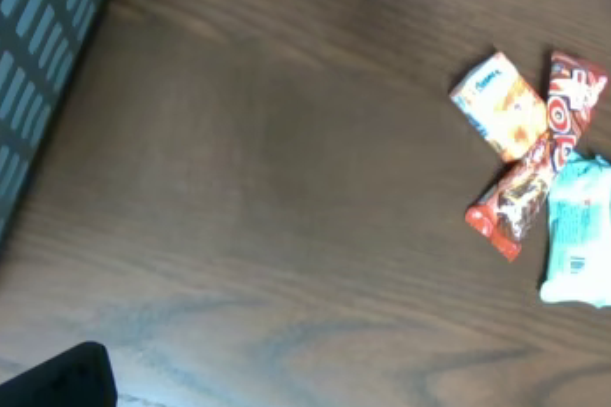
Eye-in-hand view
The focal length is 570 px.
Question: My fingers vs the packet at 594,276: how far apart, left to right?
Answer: 0.159m to the right

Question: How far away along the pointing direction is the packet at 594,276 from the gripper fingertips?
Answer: 0.283m

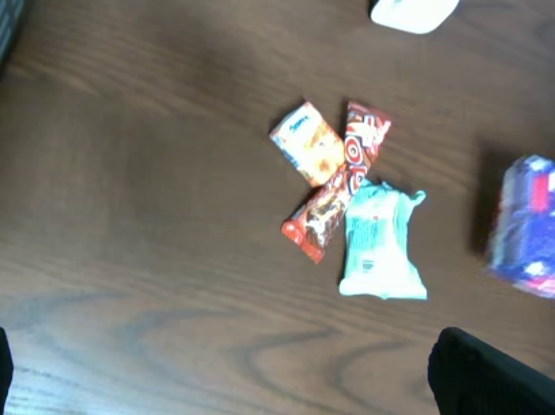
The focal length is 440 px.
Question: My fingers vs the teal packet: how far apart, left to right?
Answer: 0.159m to the right

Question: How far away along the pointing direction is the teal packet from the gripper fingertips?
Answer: 0.283m

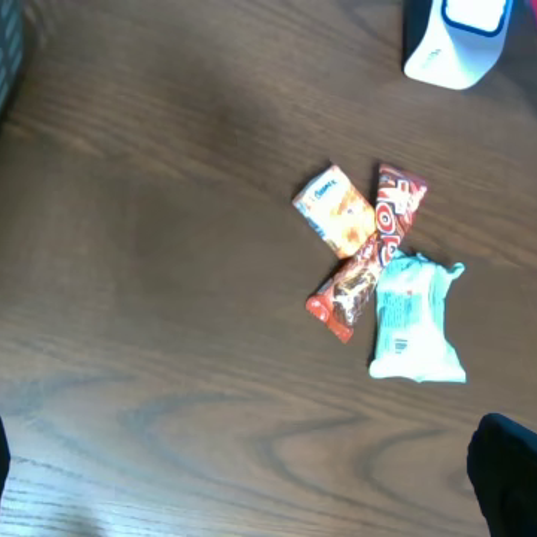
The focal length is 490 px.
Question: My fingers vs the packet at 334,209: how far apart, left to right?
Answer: 0.091m to the right

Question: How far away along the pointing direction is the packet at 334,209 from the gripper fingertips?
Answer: 0.366m

